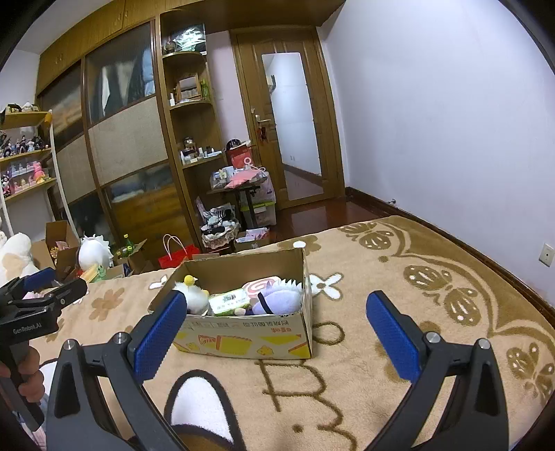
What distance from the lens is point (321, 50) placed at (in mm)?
1659

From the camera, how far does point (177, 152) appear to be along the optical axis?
1280 millimetres

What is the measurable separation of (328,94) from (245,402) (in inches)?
94.92

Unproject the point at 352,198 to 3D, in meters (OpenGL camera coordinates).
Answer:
(0.829, 0.349, -2.253)

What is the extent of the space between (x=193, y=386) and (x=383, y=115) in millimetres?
1867

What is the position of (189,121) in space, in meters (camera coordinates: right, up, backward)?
(-0.697, 0.857, -1.438)

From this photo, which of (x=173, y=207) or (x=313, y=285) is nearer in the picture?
(x=313, y=285)

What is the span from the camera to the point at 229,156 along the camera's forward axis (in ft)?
5.852

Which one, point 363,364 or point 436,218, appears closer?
point 363,364

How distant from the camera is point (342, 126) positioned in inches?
79.40

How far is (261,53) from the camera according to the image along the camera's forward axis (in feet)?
5.230

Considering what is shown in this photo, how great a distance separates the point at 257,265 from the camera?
1.242 ft

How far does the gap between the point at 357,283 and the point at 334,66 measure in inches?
89.18

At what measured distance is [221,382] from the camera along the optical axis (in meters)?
0.260

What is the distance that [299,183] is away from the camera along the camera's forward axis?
2244 millimetres

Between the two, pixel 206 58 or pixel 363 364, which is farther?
pixel 206 58

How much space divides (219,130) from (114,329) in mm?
1547
